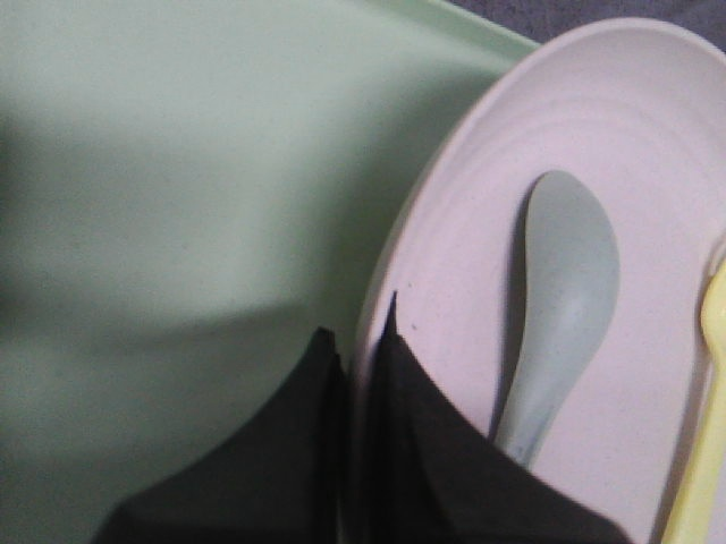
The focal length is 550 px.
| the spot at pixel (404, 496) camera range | 72 mm |
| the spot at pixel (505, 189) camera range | 176 mm |
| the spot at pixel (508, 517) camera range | 61 mm |
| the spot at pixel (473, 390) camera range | 169 mm |
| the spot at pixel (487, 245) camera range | 172 mm |
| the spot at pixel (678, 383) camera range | 219 mm |
